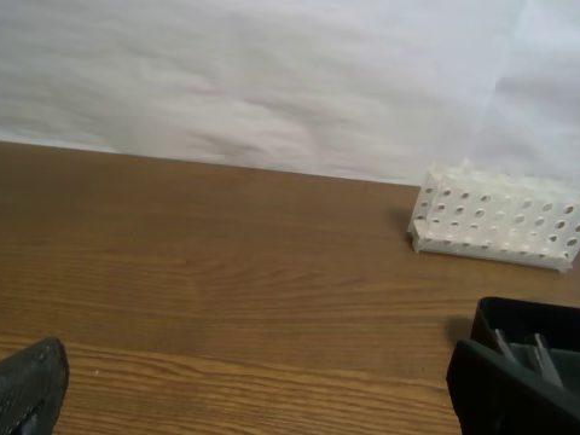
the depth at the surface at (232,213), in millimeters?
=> 506
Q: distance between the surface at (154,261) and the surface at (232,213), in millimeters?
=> 136
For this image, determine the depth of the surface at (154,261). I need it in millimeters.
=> 399
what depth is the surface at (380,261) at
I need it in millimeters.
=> 456
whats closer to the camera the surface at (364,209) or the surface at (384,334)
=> surface at (384,334)
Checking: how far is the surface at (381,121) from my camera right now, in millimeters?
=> 604
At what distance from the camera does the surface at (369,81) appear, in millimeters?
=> 575
